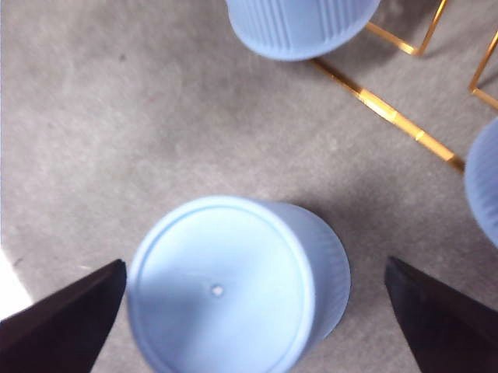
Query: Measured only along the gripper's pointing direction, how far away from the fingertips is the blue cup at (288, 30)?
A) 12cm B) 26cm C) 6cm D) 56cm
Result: C) 6cm
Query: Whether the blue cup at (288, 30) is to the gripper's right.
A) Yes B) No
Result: A) Yes
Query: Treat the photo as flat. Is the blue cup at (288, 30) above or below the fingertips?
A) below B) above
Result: B) above
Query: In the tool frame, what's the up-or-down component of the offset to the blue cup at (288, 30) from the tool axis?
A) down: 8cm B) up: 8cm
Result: B) up: 8cm
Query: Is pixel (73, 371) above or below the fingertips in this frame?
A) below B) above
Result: A) below
